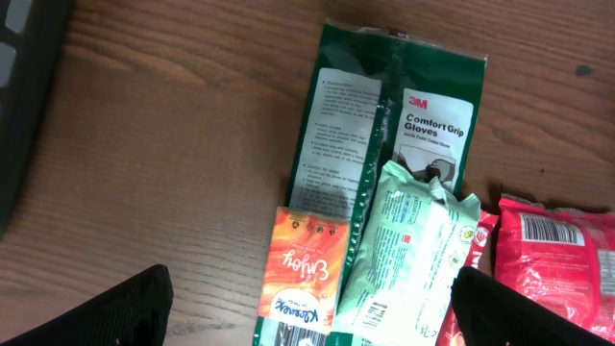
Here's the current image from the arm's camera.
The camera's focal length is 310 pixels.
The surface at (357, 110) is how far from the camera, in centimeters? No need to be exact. 25 centimeters
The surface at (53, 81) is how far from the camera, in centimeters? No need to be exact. 25 centimeters
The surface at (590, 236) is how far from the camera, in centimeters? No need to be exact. 22 centimeters
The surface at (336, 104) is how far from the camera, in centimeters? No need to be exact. 25 centimeters
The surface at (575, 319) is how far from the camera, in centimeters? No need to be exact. 22 centimeters
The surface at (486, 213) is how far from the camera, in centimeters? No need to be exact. 24 centimeters
